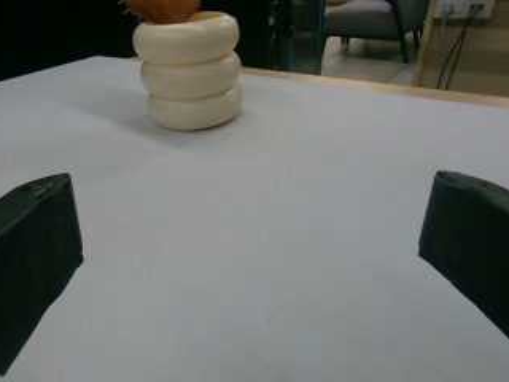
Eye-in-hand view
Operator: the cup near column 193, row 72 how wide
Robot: 97 millimetres
